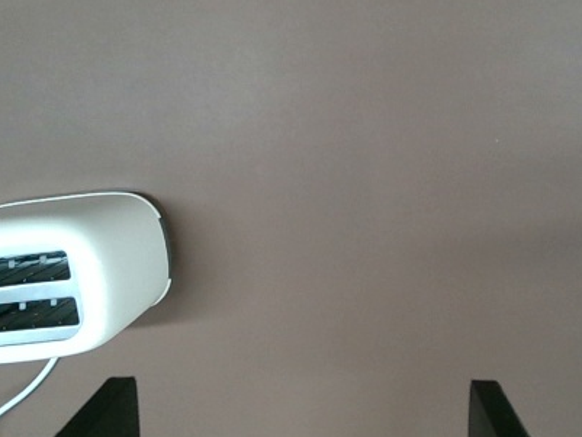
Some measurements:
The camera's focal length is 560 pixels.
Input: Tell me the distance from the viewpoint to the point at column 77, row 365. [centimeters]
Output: 70.0 centimeters
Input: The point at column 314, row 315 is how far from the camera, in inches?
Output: 25.6 inches
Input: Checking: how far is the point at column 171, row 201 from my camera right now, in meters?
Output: 0.649 meters
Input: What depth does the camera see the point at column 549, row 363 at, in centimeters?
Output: 62.4 centimeters
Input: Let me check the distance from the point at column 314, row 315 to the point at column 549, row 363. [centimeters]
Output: 27.5 centimeters
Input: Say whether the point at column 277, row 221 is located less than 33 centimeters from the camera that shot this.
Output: nope
